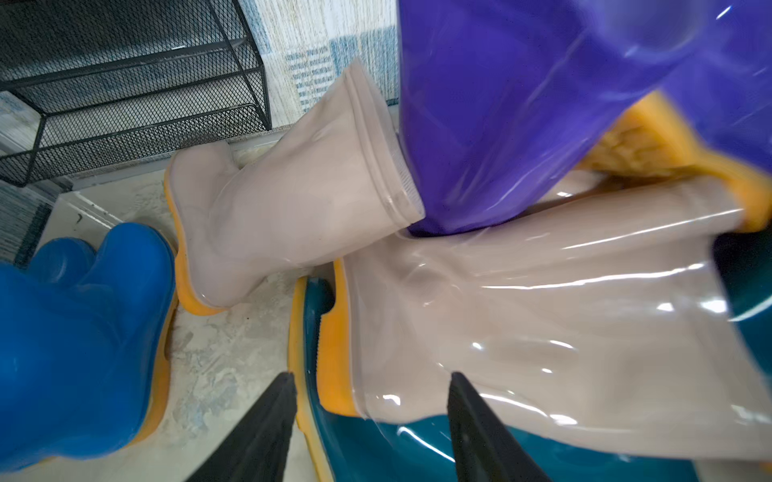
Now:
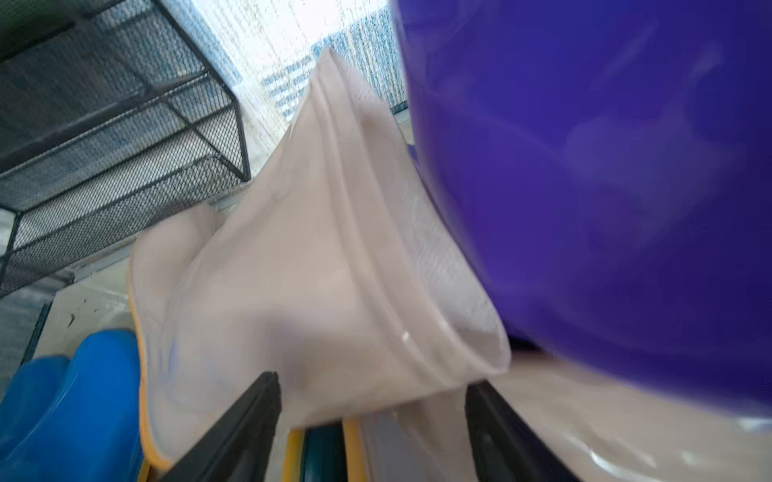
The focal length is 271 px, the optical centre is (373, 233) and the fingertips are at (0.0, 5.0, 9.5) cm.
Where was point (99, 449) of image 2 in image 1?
[136, 297]
